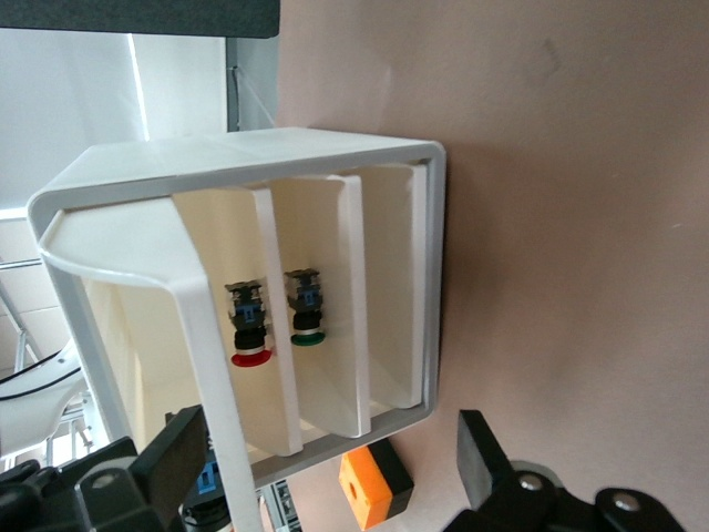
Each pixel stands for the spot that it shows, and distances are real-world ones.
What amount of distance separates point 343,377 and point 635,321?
0.849 feet

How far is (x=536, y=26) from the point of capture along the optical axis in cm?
26.5

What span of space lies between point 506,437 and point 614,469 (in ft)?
0.32

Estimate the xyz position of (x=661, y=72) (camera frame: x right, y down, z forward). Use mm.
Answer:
(149, -97, 209)

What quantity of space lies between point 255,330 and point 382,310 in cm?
13.2

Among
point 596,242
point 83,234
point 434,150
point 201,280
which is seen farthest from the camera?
point 434,150

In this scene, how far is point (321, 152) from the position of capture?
321 mm

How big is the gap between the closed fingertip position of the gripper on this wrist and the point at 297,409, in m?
0.23

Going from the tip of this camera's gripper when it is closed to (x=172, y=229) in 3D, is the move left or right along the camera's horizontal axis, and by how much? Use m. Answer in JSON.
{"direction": "left", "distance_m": 0.079}

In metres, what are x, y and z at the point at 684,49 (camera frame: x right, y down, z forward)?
(0.152, -0.103, 0.199)

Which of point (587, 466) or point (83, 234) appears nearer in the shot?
point (83, 234)

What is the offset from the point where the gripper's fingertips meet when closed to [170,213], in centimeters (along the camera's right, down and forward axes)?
(-9.3, -9.4, 7.0)

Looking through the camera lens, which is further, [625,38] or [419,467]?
[419,467]

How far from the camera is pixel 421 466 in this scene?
505mm

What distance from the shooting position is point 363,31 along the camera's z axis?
447 millimetres

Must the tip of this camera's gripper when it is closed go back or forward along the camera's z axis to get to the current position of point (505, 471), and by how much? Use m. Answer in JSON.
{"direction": "back", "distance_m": 0.050}

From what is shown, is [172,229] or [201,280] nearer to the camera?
[201,280]

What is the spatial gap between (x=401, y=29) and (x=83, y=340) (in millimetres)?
360

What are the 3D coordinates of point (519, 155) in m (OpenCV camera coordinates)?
(0.111, -0.079, 0.296)

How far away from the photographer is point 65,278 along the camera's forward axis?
25.3cm

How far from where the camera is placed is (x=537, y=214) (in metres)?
0.29

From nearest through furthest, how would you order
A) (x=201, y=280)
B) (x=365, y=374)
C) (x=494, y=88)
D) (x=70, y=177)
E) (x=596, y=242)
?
(x=201, y=280) < (x=596, y=242) < (x=70, y=177) < (x=494, y=88) < (x=365, y=374)

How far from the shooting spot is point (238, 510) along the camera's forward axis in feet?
0.70

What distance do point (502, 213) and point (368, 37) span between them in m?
0.25

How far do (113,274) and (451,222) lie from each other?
279 mm

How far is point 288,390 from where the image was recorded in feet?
1.22

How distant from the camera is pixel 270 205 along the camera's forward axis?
305 mm
